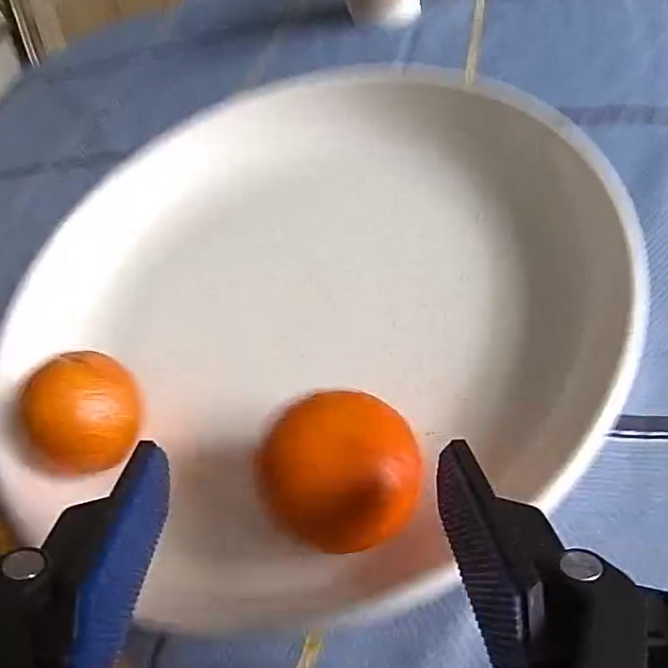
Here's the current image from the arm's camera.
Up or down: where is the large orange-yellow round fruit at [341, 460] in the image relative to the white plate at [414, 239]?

down

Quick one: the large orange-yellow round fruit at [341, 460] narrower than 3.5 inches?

yep

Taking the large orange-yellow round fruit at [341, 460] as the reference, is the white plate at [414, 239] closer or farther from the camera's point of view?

farther

